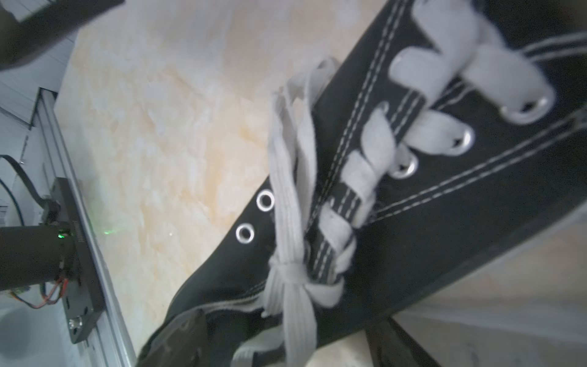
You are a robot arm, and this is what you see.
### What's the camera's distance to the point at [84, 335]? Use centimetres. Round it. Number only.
22

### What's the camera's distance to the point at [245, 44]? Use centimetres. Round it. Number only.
14

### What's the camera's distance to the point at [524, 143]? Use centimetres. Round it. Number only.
6

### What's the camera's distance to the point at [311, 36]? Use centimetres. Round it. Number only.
12

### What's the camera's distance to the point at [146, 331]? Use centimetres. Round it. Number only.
18

